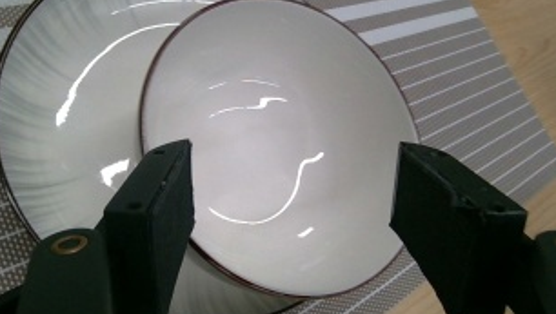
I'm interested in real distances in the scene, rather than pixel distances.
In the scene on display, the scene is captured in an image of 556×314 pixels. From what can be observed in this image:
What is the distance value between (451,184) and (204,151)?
0.136 metres

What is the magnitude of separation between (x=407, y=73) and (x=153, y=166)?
0.802 ft

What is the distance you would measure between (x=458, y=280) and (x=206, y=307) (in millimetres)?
102

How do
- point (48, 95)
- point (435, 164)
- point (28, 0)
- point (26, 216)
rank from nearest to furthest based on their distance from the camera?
1. point (435, 164)
2. point (26, 216)
3. point (48, 95)
4. point (28, 0)

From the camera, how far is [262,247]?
0.191 meters

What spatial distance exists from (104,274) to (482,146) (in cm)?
30.2

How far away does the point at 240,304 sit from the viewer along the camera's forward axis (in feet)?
0.523

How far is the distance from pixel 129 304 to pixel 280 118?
15.8 cm

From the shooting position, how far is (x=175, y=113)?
0.192 m

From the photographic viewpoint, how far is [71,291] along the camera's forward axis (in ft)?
0.189

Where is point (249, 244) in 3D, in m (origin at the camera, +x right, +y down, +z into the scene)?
(-0.014, 0.042, 0.190)

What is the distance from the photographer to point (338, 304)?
0.210m

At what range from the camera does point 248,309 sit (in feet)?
0.522

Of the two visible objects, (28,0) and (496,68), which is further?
(496,68)

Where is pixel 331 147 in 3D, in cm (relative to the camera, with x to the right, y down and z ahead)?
(3.0, -0.5, 22.3)

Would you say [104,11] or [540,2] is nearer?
[104,11]

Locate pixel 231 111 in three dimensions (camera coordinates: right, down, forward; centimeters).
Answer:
(-2.5, -2.4, 21.0)

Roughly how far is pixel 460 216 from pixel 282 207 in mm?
133

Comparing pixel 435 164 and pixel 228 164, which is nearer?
pixel 435 164

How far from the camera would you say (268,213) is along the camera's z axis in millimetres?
203

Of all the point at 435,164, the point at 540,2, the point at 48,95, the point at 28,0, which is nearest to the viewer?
the point at 435,164

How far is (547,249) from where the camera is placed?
6.8 cm

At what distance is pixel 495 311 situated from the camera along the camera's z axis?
78mm
